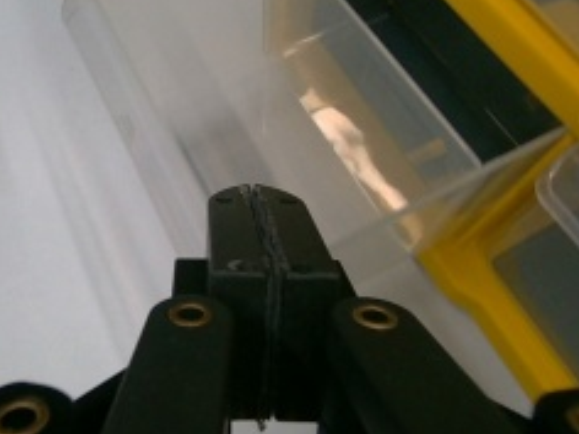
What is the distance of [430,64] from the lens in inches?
10.38

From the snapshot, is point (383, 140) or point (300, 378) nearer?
point (300, 378)

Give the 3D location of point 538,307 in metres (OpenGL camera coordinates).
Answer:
(0.085, -0.031, -0.204)

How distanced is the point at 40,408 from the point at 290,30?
0.630 feet

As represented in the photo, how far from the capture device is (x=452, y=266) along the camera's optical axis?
219 millimetres

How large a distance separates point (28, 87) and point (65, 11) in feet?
0.395

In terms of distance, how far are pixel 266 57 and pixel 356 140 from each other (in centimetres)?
5.8

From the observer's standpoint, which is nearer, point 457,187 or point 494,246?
point 457,187

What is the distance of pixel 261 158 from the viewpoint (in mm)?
258

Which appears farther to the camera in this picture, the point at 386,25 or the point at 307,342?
the point at 386,25

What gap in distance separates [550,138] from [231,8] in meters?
0.126

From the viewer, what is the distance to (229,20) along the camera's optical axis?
0.216m

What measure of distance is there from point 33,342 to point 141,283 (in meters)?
0.052

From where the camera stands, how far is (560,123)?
0.152 m

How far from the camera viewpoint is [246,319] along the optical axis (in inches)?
2.91

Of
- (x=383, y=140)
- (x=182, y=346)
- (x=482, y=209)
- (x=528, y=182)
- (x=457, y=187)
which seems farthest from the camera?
(x=383, y=140)

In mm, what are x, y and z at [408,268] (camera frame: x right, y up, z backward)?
(49, -22, -242)

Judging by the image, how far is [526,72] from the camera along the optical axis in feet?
0.487

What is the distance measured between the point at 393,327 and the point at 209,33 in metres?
0.177

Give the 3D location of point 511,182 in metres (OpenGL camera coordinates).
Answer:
(0.065, 0.011, -0.171)

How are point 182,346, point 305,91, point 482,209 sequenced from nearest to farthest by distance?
point 182,346, point 482,209, point 305,91

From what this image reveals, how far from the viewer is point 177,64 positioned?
222mm

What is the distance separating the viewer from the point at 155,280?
0.231 meters
